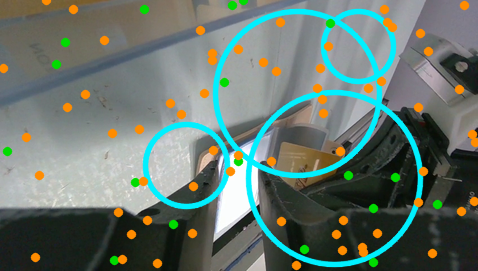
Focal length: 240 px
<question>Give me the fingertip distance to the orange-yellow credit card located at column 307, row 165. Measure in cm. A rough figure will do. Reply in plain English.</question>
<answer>Straight-line range from the fingertips to the orange-yellow credit card located at column 307, row 165: 10 centimetres.</answer>
